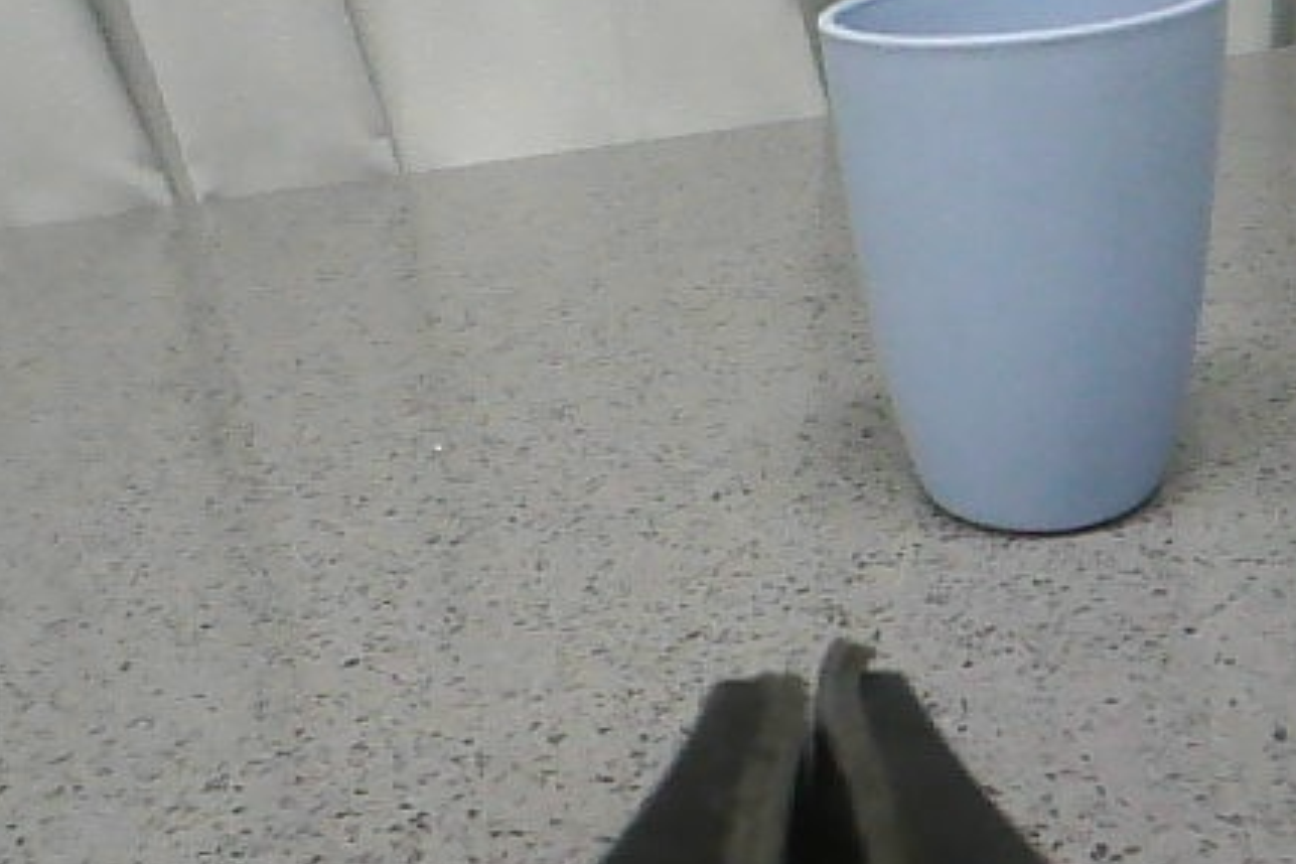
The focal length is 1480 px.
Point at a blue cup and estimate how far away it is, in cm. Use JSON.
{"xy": [1037, 237], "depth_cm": 27.2}
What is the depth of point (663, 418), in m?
0.388
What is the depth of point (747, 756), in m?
0.103
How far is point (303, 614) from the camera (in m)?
0.315
